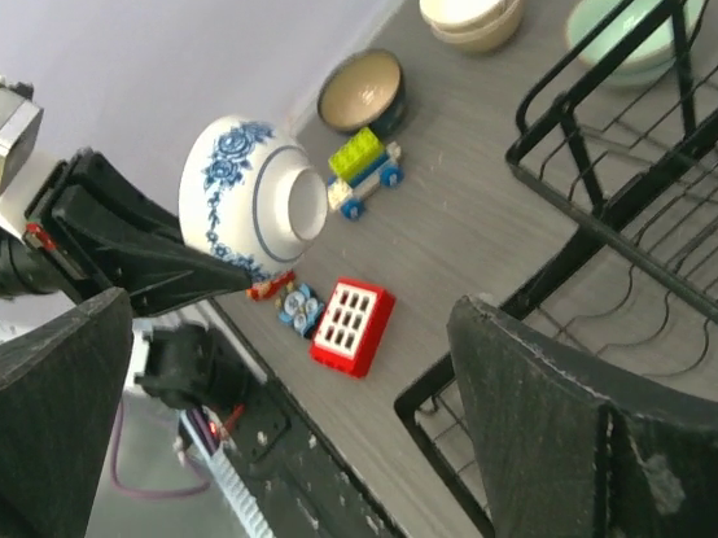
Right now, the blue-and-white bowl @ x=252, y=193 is 7.4 inches from the gripper tips.
